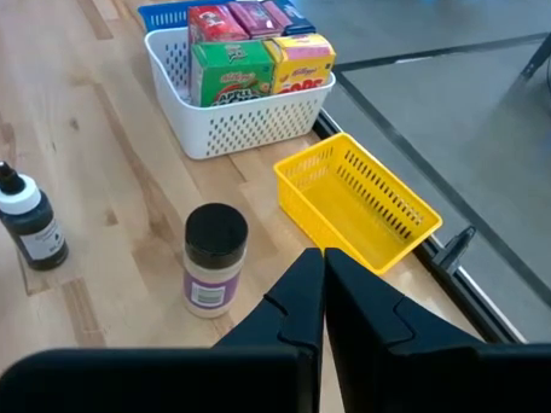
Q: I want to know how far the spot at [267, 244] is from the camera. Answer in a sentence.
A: Its depth is about 41.0 cm.
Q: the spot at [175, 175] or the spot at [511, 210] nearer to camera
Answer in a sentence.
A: The spot at [175, 175] is in front.
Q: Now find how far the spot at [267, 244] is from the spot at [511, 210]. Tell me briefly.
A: approx 171.3 cm
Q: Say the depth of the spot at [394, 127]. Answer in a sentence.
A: I'd estimate 196.7 cm.
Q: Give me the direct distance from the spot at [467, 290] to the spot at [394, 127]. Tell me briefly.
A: Roughly 169.0 cm in a straight line.
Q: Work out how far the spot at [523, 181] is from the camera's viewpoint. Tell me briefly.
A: Estimated at 188.2 cm.
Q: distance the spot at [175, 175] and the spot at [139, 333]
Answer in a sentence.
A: They're about 17.8 cm apart.
